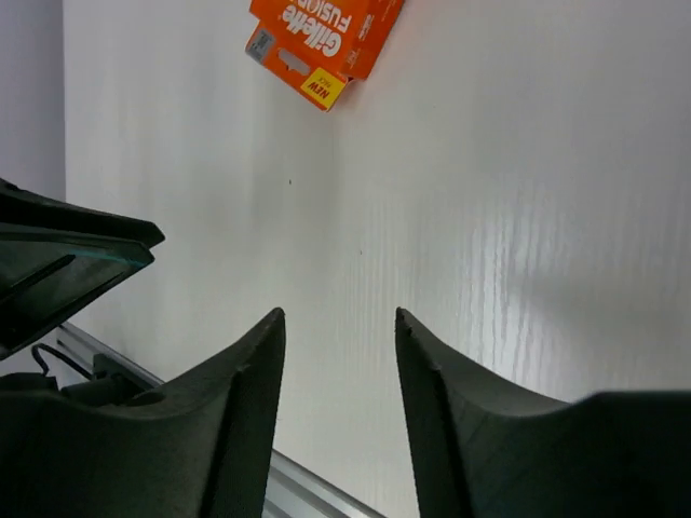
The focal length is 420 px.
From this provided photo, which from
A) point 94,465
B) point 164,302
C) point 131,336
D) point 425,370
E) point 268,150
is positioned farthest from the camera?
point 131,336

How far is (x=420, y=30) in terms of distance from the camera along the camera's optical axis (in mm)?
226

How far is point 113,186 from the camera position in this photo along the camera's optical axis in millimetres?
518

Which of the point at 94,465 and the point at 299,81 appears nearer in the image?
the point at 94,465

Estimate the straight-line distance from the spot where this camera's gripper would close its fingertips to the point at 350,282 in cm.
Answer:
11.8

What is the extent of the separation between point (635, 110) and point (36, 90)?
81.3 centimetres

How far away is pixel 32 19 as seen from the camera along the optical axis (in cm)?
65.4

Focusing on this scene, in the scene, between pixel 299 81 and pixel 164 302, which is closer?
pixel 299 81

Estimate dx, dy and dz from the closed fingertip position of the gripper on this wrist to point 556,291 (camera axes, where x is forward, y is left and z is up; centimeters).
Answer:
(3.6, -9.6, 0.7)

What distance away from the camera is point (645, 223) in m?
0.163

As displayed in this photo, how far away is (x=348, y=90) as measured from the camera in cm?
26.2

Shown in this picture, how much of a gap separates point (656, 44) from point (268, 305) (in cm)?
26.8

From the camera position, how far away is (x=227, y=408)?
73mm

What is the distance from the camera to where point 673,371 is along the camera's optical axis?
15.9 centimetres

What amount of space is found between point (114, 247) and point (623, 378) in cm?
23.5

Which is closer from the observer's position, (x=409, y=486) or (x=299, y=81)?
(x=409, y=486)

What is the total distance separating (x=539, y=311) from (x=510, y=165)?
6.9cm

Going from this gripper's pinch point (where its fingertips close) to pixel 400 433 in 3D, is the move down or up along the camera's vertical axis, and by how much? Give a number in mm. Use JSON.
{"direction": "down", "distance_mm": 80}

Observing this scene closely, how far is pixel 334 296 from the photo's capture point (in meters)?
0.276

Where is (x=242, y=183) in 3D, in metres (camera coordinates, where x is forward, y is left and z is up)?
(0.339, 0.081, 0.061)

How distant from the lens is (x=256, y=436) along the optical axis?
9.6 centimetres

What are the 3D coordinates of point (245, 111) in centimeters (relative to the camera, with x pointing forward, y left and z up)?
(33.3, 7.8, 11.8)

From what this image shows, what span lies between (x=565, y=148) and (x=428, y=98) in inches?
3.03

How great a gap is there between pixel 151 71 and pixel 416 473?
47.4 centimetres

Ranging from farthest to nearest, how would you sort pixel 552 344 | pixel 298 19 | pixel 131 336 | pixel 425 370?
pixel 131 336, pixel 298 19, pixel 552 344, pixel 425 370

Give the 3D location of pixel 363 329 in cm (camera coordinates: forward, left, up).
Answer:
(26.1, -1.2, -4.3)

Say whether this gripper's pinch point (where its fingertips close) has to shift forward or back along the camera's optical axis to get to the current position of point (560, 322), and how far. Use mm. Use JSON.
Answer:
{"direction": "forward", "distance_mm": 36}
